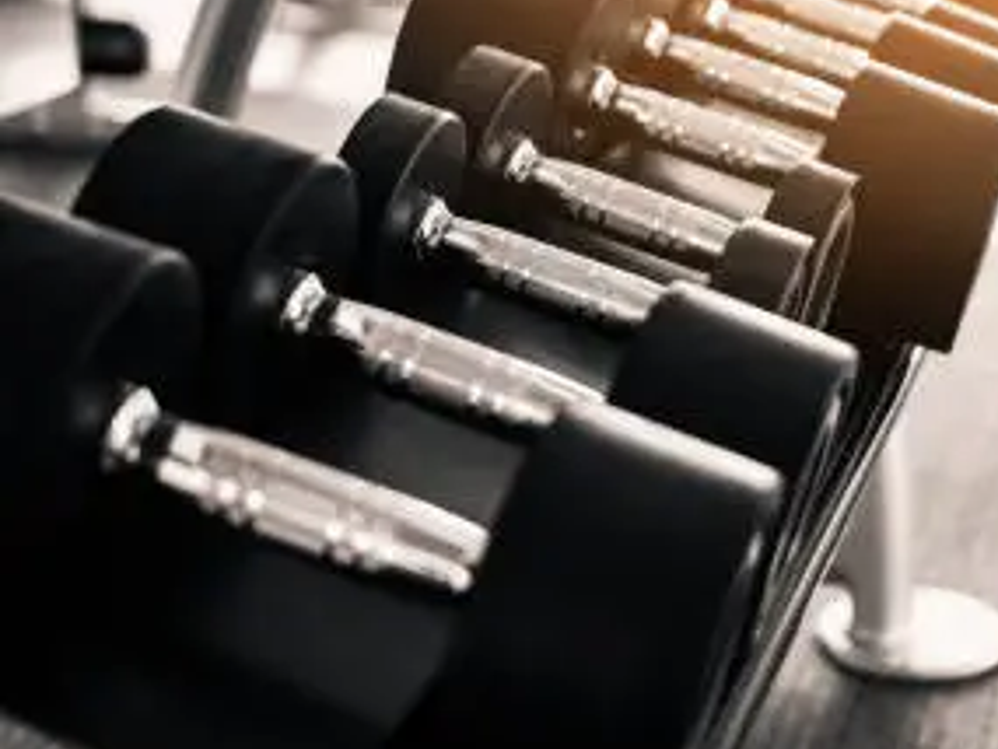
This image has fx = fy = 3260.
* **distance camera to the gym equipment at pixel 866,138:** 1.409 m
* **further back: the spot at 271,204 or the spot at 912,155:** the spot at 912,155
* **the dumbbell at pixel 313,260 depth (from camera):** 1.215 m
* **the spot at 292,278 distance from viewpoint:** 1.199 m
